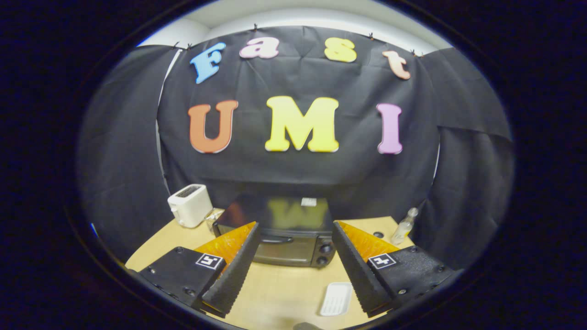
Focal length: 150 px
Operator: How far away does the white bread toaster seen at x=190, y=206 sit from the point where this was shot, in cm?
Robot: It's about 49.1 cm away.
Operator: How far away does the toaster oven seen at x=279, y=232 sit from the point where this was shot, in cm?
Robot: It's about 33.4 cm away.
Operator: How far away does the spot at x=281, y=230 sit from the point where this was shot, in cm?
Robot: It's about 34.1 cm away.
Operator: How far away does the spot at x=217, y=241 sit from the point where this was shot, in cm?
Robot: It's about 9.5 cm away.
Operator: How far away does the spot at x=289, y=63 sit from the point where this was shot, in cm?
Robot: It's about 59.2 cm away.
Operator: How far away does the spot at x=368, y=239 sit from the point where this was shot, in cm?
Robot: It's about 10.0 cm away.
